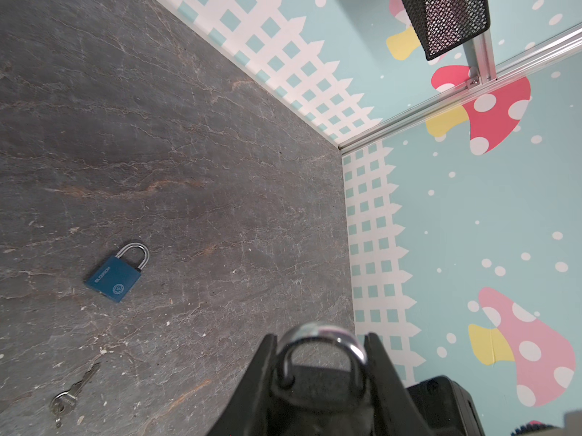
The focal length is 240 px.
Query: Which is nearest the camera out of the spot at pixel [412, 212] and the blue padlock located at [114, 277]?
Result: the blue padlock located at [114, 277]
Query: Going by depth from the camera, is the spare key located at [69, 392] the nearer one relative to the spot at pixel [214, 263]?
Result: yes
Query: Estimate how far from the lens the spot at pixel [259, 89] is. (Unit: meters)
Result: 0.564 m
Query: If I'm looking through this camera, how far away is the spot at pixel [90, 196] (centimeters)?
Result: 30.9 cm
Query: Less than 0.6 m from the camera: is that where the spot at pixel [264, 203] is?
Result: yes
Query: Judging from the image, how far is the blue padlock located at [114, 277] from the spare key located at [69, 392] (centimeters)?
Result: 10.2 cm
